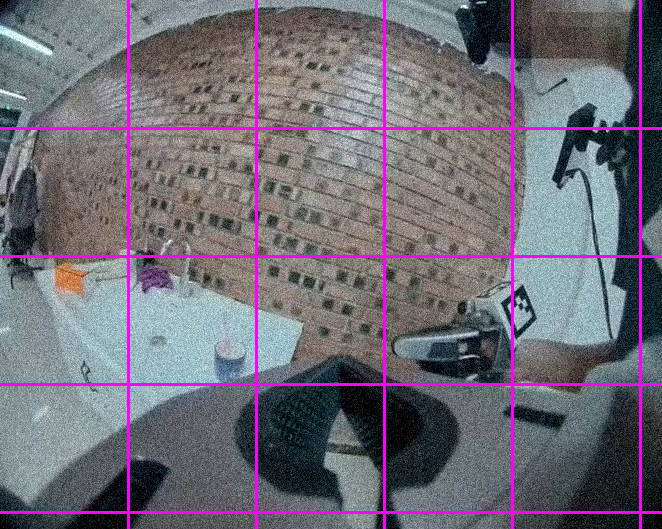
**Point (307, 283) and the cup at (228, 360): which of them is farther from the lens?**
Point (307, 283) lies farther out.

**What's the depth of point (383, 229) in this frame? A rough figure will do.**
Estimated at 67 cm.

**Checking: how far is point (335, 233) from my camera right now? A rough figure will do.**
Looks like 68 cm.

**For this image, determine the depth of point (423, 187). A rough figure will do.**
64 cm, roughly.

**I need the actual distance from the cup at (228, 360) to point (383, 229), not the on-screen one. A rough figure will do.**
I'd say 63 cm.

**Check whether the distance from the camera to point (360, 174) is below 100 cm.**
Yes.

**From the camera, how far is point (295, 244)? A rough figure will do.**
69 cm from the camera.

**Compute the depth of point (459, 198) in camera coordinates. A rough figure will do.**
I'd say 64 cm.

